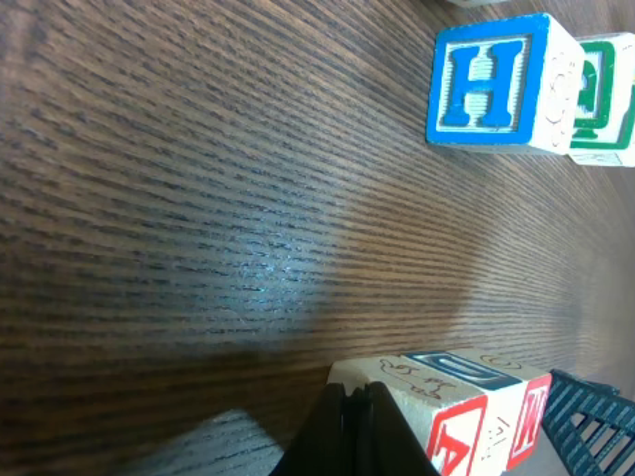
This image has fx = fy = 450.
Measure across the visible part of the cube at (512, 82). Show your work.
Actual size ≈ 4.0 cm
Edge pixels: (432, 74), (579, 89)
Apparent size = sqrt((579 - 432)^2 + (89 - 74)^2) = 148 px
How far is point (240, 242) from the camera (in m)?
0.084
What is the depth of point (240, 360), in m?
0.089
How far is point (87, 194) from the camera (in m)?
0.062
